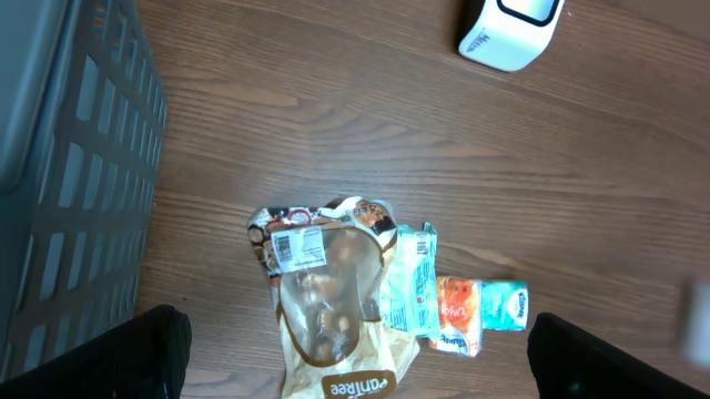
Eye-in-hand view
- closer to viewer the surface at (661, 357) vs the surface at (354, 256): the surface at (354, 256)
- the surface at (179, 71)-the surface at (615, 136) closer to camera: the surface at (179, 71)
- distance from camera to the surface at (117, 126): 20 centimetres
